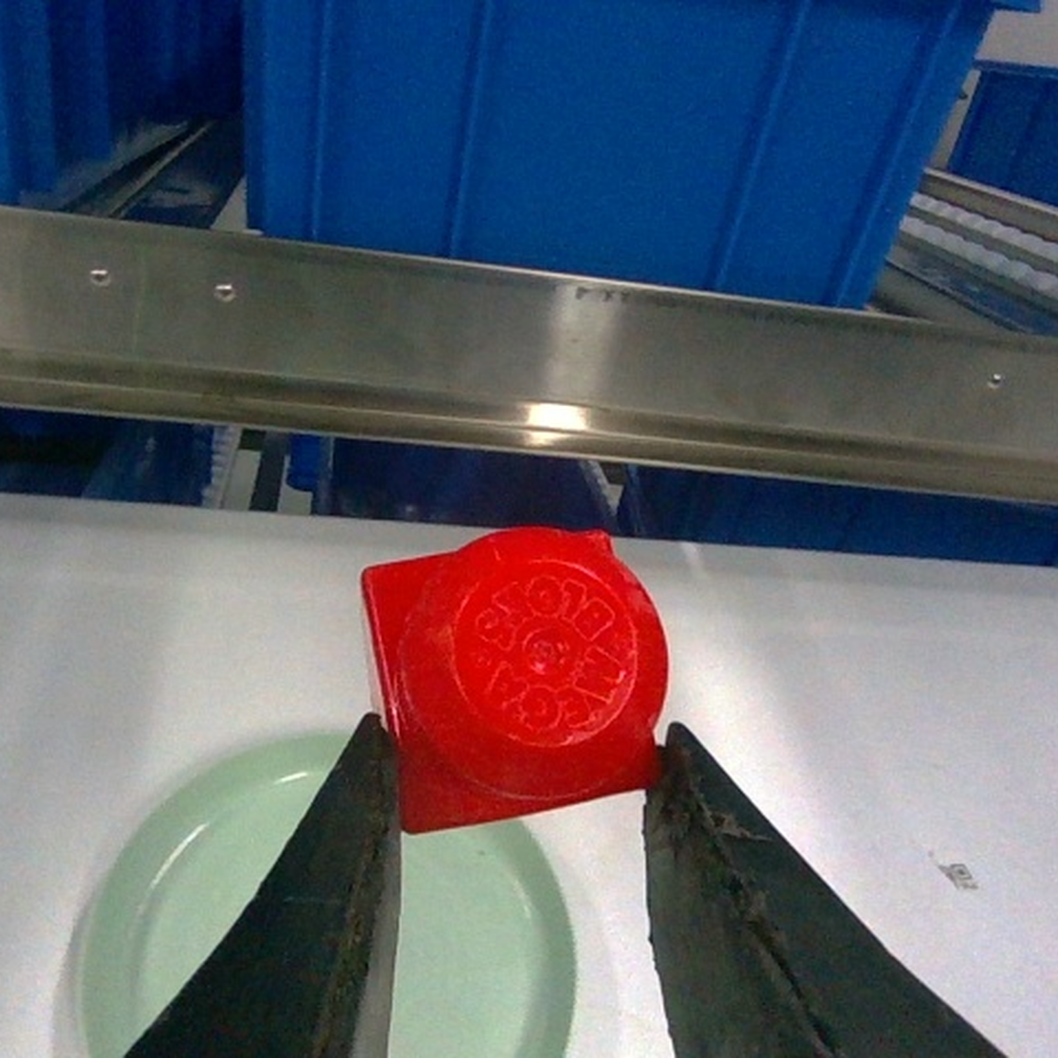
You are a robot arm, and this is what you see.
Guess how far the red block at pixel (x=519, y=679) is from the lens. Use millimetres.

It's roughly 93 mm from the lens.

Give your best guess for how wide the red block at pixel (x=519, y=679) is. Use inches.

I'd put it at 1.3 in.

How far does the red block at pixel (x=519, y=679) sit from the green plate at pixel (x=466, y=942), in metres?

approx 0.297 m

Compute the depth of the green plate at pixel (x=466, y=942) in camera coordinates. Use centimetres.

I'd estimate 35.1 cm.

